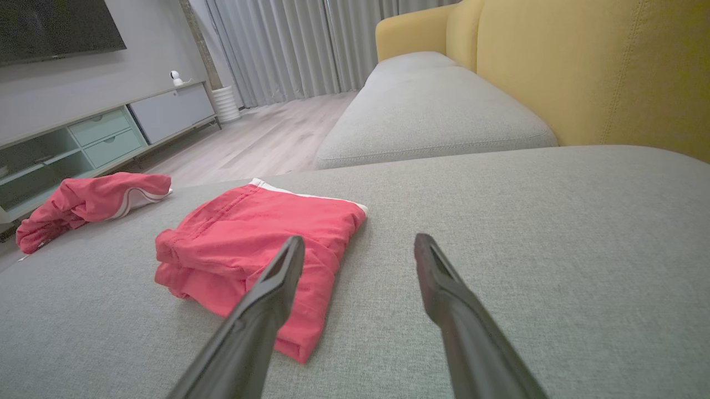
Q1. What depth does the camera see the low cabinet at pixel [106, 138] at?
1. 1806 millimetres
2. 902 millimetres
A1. 1.

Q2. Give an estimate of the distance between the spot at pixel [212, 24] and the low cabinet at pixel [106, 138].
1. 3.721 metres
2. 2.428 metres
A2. 2.

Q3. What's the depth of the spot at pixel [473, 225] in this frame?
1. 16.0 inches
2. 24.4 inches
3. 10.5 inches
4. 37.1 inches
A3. 3.

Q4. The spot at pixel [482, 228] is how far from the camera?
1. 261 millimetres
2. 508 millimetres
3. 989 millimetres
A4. 1.

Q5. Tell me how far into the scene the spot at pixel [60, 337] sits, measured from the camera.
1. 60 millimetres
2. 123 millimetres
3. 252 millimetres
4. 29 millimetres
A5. 3.

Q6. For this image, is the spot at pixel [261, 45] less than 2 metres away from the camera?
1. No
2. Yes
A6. 1.

